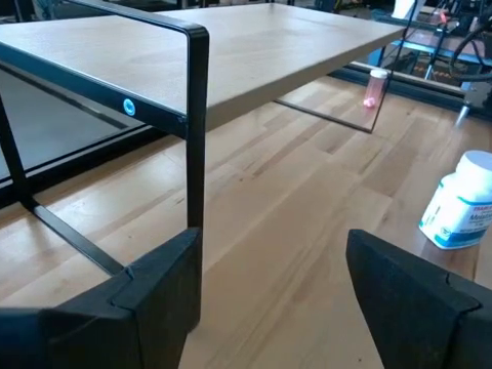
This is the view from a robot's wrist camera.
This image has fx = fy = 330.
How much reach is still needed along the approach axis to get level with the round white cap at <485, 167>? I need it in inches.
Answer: approximately 6.0 inches
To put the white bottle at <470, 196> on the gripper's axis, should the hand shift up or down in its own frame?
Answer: down
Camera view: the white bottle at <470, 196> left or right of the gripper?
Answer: right
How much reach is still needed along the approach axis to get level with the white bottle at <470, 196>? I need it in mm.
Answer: approximately 152 millimetres
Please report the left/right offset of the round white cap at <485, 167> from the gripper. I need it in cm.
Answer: 17.3 centimetres right
